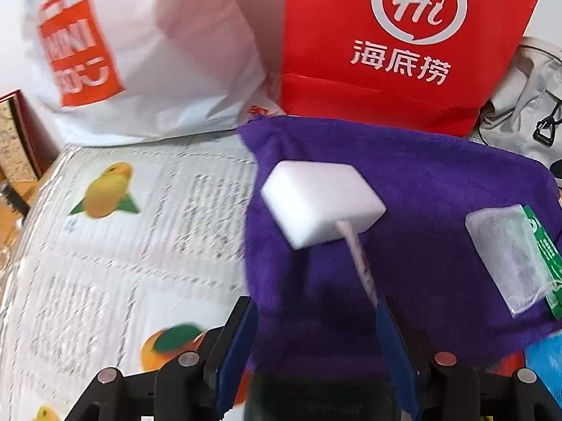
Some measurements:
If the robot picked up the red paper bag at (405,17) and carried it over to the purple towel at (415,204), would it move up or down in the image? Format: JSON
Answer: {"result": "down"}
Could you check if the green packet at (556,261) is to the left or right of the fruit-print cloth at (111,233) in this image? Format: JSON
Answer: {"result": "right"}
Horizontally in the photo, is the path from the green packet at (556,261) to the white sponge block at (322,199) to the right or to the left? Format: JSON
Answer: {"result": "left"}
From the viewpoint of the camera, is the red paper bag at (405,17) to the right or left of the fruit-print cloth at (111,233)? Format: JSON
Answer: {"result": "right"}
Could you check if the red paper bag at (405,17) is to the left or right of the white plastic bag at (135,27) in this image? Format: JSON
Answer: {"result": "right"}
